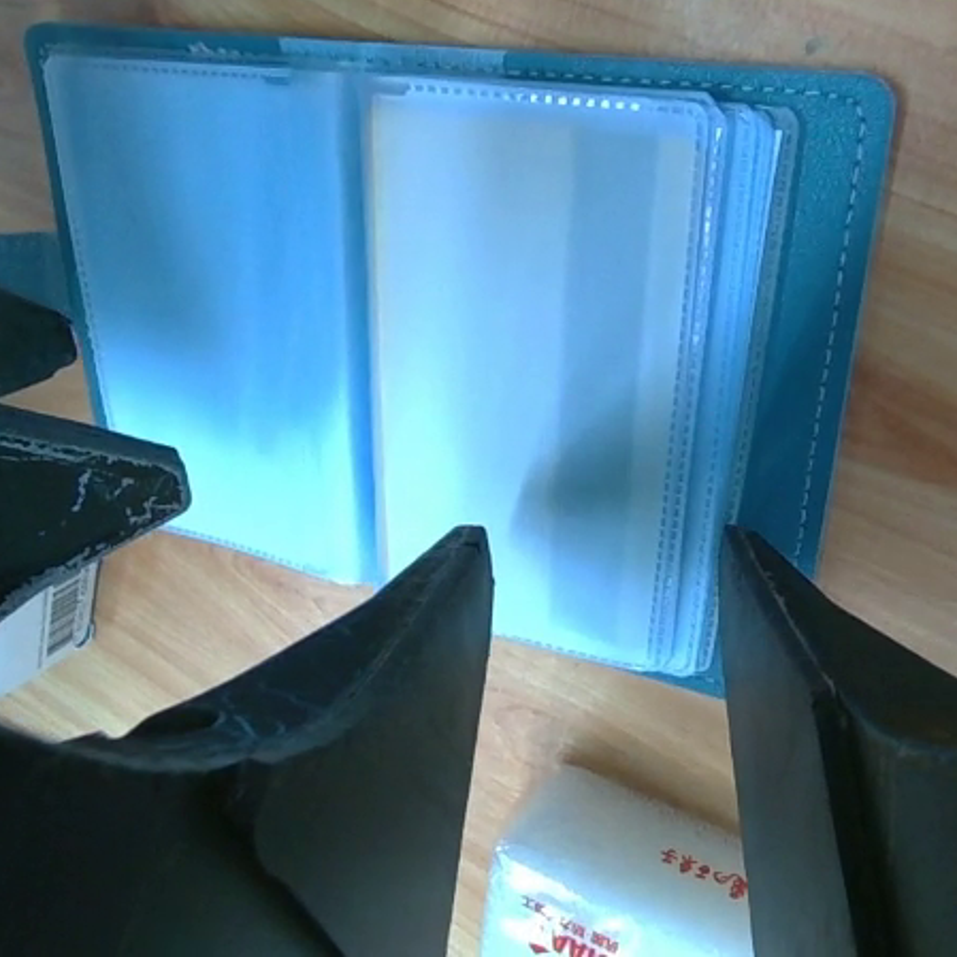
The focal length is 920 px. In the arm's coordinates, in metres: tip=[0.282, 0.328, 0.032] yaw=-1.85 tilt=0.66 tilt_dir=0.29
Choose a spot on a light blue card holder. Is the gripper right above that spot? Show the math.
Light blue card holder: at (401, 312)
Going straight down, the gripper lands at: (583, 534)
Gap right in the image ≈ -0.032 m
Gap up in the image ≈ 0.037 m
Image right, in the arm's axes = (cos(yaw), sin(yaw)) = (cos(-1.85), sin(-1.85)) = (-0.276, -0.961)
Image up, in the arm's axes = (-sin(yaw), cos(yaw)) = (0.961, -0.276)
Move = gap right × image right + gap up × image up = -0.032 × (-0.276, -0.961) + 0.037 × (0.961, -0.276) = (0.044, 0.021) m
Goal = tip + move = (0.282, 0.328) + (0.044, 0.021) = (0.326, 0.349) m
Distance to move = √(0.044² + 0.021²) = 0.049 m
Lined up (within 0.02 m)? 0.049 ≥ 0.02, so no
